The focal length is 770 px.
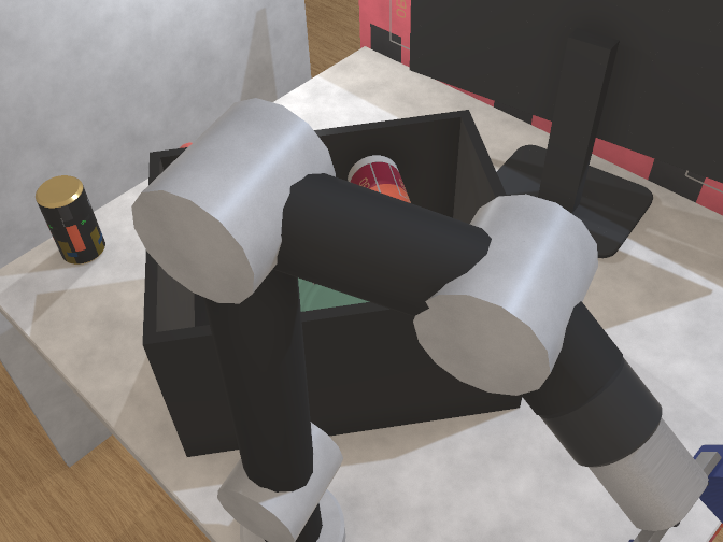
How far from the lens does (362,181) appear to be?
37.20 inches

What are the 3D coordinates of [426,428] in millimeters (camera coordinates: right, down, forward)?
(77, 187, 917)

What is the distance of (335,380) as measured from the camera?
830 millimetres

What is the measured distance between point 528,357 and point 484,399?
18.94 inches

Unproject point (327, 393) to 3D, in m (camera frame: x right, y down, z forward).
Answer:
(-0.037, 0.134, 0.846)

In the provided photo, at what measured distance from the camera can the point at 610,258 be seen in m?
1.092

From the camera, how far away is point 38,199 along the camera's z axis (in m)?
1.033

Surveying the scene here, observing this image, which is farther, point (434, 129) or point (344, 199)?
point (434, 129)

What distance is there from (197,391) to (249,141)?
0.442 metres

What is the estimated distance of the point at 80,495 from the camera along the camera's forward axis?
171.5cm

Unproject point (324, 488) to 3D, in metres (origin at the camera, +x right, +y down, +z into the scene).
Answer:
(-0.035, 0.203, 0.717)

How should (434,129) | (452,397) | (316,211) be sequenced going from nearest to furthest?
1. (316,211)
2. (452,397)
3. (434,129)

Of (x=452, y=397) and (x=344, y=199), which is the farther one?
(x=452, y=397)

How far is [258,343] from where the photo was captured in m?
0.512

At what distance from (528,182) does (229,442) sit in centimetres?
60.8

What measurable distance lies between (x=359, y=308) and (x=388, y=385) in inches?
5.31

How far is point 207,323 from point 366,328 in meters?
0.334

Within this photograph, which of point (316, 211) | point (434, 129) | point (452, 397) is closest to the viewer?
point (316, 211)

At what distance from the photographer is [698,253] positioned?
109.4 centimetres

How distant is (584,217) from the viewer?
3.722 ft

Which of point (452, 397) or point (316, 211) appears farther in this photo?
point (452, 397)

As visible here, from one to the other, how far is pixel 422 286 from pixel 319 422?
0.480 metres

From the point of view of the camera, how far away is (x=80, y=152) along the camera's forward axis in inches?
52.89
